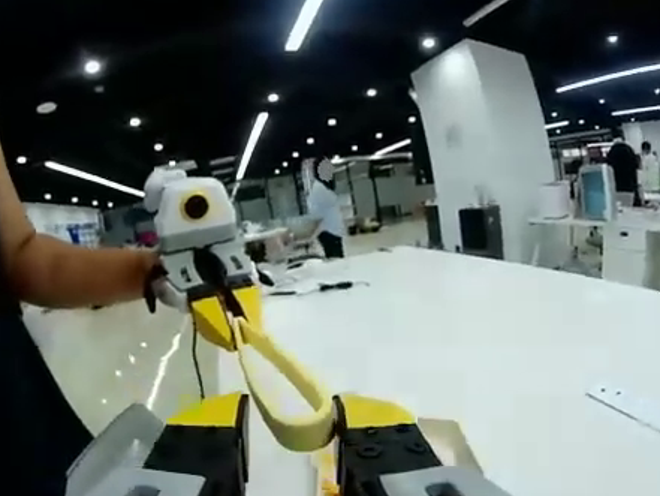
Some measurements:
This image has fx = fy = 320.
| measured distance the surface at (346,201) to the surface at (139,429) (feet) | 18.7 |
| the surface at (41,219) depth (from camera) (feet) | 12.4 |
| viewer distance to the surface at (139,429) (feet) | 1.0 |
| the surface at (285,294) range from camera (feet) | 4.3 |
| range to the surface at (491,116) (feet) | 8.1 |
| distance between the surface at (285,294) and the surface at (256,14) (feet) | 7.7 |
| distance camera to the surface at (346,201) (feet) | 19.2 |
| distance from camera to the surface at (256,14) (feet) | 6.9 |
